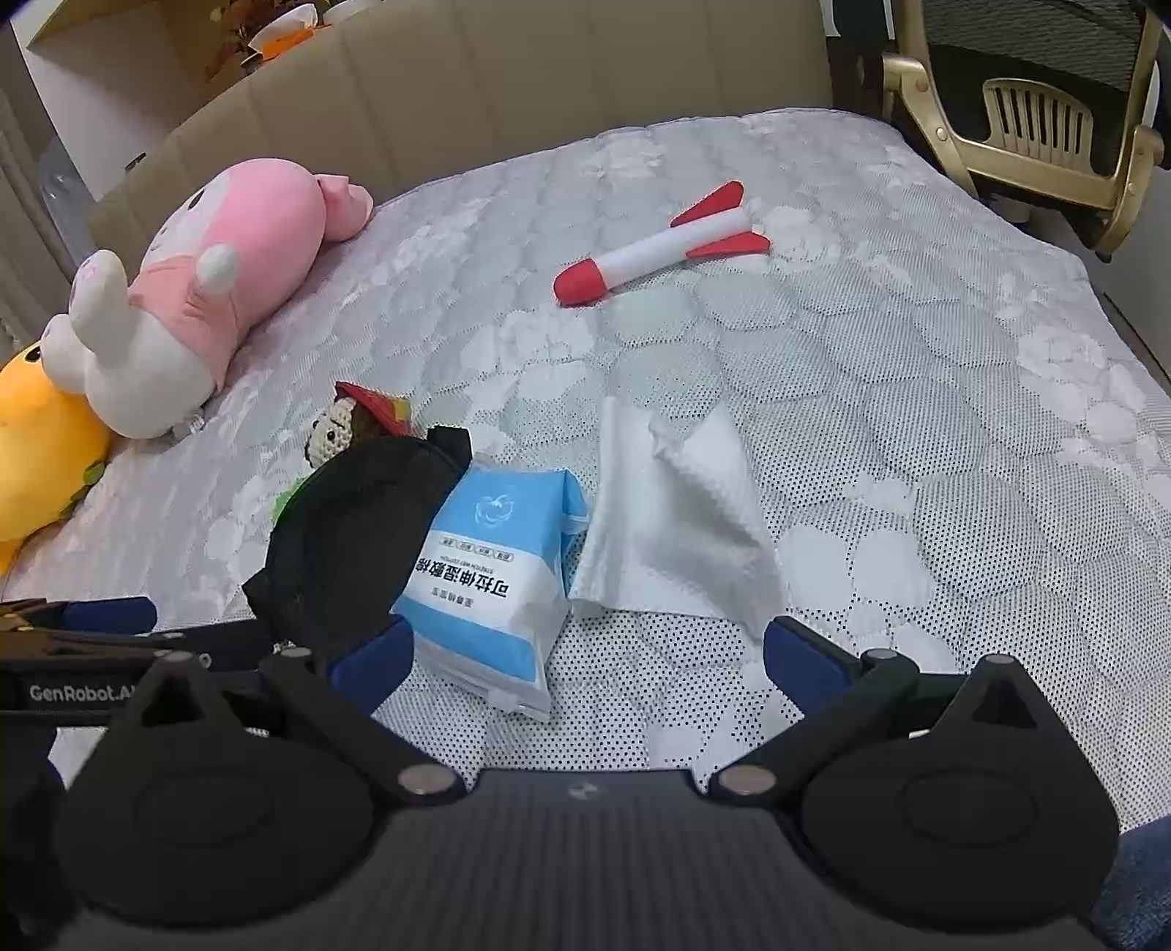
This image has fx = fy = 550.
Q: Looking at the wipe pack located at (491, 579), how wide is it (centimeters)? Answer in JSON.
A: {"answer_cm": 6.8}
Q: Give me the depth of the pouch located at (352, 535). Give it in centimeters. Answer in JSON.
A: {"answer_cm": 26.8}
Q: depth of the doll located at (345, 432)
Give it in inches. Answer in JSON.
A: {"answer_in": 11.3}
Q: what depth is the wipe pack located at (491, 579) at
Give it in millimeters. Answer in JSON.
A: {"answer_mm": 217}
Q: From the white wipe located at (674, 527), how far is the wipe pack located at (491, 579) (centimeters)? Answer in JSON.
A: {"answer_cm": 7.9}
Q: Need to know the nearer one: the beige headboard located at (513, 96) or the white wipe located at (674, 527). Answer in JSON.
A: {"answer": "white wipe"}
